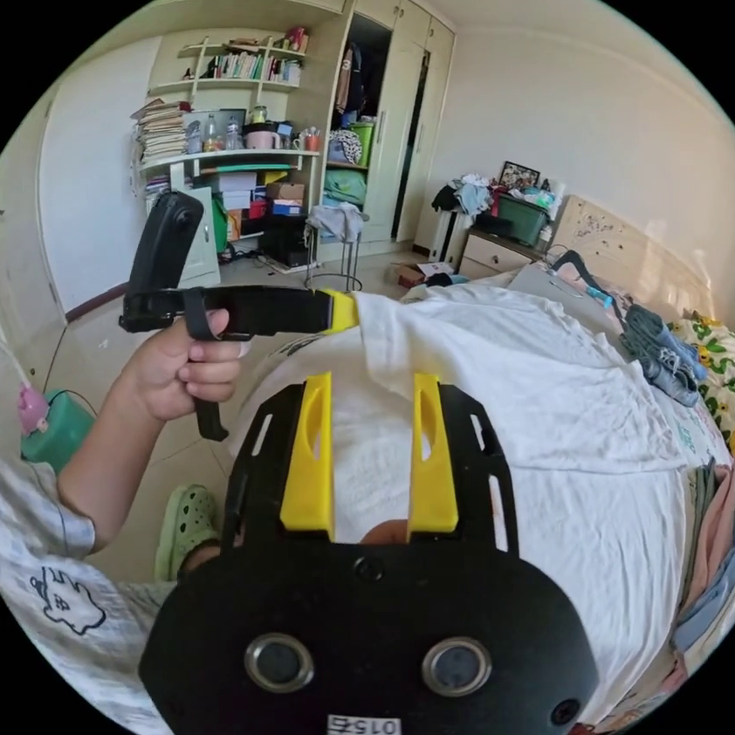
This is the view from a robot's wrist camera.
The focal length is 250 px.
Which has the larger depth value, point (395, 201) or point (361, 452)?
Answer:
point (395, 201)
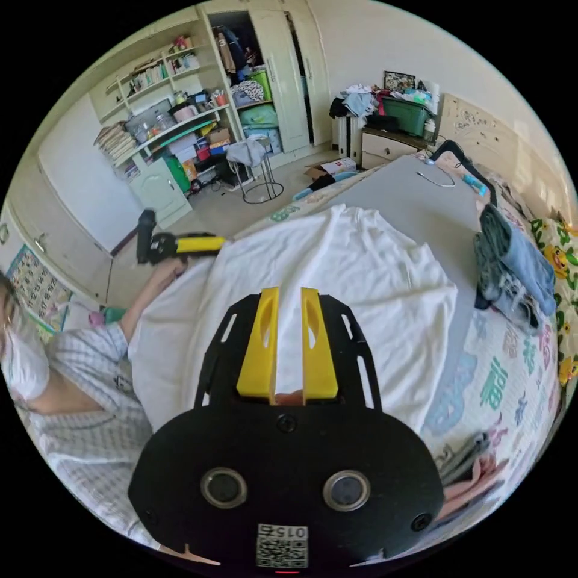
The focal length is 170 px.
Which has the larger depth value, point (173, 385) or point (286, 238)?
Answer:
point (286, 238)
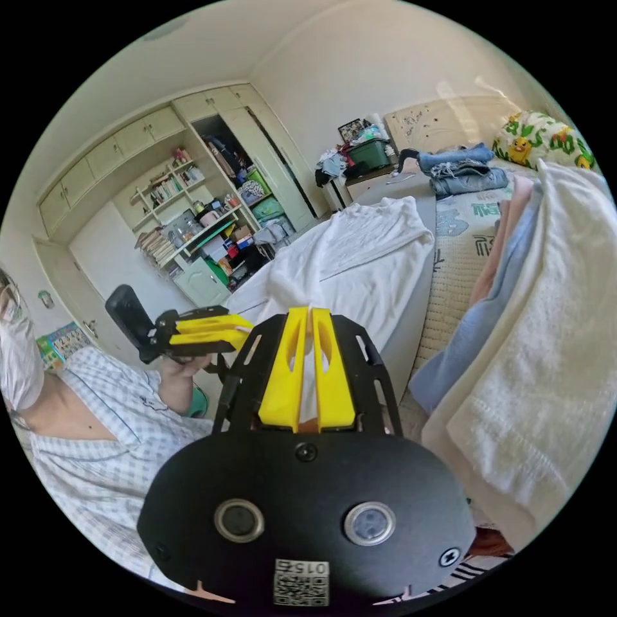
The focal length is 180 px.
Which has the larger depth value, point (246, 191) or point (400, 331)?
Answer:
point (246, 191)
